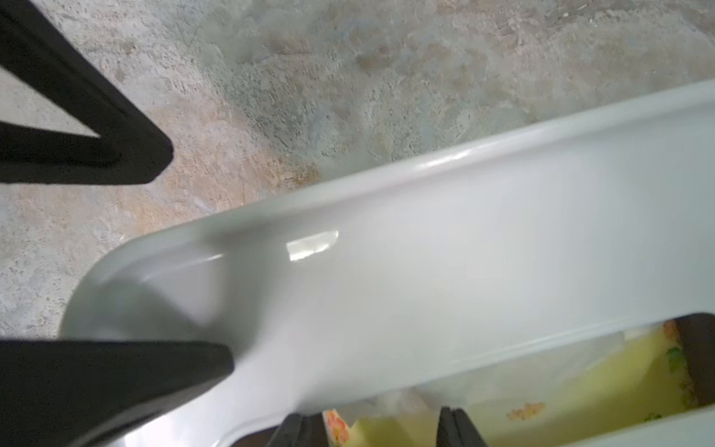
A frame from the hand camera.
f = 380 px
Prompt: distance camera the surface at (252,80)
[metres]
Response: About 0.172 metres

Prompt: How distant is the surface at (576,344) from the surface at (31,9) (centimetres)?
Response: About 14.5 centimetres

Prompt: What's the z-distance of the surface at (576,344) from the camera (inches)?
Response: About 4.3 inches

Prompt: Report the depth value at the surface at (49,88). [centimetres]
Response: About 7.8 centimetres

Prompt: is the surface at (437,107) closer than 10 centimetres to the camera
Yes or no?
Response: No

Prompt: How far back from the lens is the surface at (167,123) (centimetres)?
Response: About 17.3 centimetres

